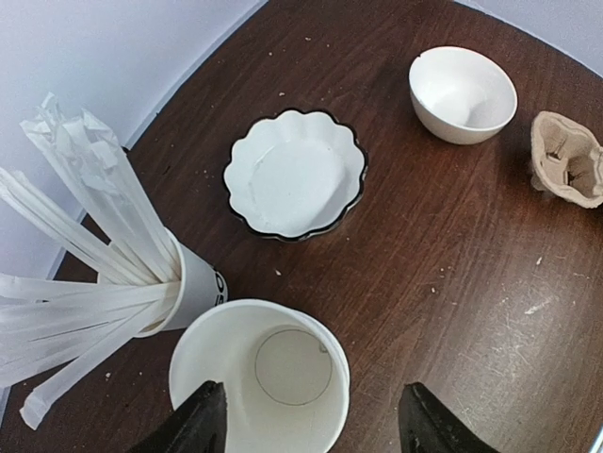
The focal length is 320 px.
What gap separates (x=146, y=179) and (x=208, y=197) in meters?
0.105

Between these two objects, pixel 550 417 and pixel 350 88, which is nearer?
pixel 550 417

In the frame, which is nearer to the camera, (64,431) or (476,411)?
(476,411)

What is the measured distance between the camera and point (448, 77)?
0.310m

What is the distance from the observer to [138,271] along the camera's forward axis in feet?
0.741

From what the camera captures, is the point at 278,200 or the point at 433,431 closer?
the point at 433,431

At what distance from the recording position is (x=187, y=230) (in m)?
0.341

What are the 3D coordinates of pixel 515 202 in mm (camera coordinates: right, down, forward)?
(222, -36, 293)

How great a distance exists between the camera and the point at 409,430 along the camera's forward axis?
8.5 centimetres

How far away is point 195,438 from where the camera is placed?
70 millimetres

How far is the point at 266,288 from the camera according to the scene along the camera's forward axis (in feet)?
1.015

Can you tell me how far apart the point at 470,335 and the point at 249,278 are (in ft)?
0.740

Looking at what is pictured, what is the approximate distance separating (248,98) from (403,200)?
236mm

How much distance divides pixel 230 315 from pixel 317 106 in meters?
0.286

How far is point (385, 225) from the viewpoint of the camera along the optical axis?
1.012 feet

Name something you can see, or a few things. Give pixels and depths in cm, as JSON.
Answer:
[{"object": "white straw cup", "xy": [193, 288], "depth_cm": 22.5}]

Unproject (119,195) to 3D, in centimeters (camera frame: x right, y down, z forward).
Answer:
(-9.3, -2.0, 13.5)

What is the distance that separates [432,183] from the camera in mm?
313
